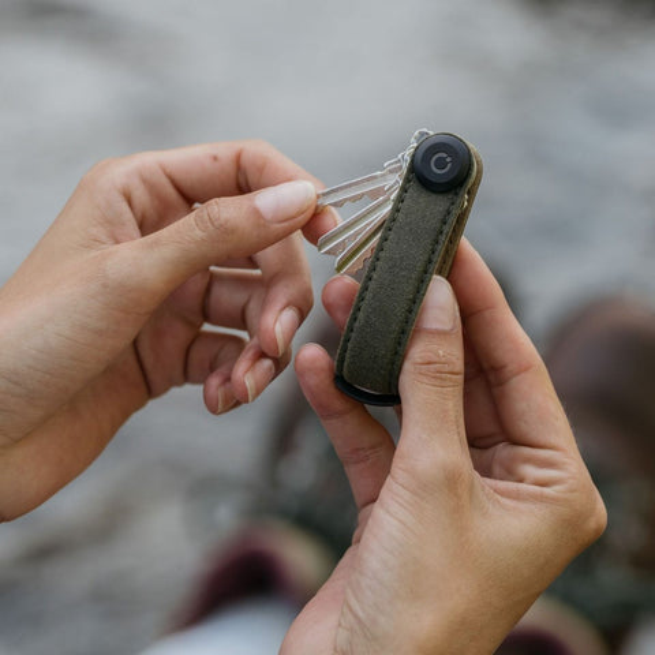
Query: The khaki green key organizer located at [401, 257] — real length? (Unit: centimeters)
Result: 9
